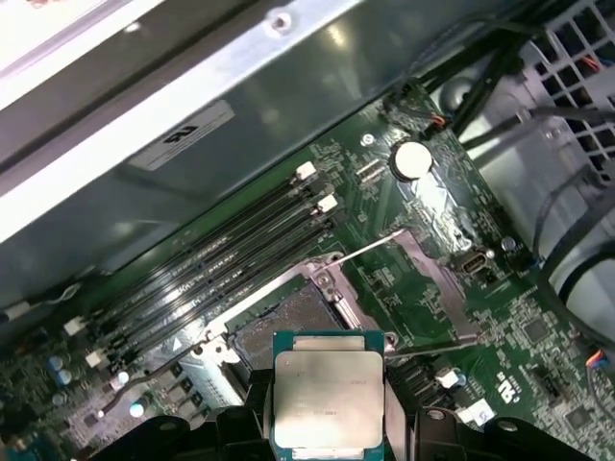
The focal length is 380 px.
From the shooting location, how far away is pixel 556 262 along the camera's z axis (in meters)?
0.185

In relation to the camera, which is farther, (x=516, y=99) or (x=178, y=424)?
(x=516, y=99)

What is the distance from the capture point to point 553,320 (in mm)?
221

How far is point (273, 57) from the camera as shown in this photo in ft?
0.218

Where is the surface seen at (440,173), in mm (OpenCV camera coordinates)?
(77, -35, 218)

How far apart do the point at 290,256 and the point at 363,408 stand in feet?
0.303

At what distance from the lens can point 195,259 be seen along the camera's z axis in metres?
0.215

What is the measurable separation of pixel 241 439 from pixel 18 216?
0.072 meters

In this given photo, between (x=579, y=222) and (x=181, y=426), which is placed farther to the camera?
(x=579, y=222)

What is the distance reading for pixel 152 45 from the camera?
0.065 metres

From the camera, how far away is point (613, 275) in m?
0.232

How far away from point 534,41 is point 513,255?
0.395ft

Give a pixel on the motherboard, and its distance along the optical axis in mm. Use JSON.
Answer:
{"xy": [424, 287], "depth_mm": 219}

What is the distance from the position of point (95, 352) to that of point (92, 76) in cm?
17.7

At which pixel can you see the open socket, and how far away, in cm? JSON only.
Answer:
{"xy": [288, 323], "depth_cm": 21.5}

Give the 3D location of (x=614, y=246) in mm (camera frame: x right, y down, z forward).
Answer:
(189, 7, 231)

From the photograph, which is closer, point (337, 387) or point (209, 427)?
point (209, 427)

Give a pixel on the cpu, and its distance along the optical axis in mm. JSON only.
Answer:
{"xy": [330, 393], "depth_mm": 149}

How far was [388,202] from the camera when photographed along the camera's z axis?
8.55 inches

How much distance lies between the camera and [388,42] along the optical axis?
0.134 metres
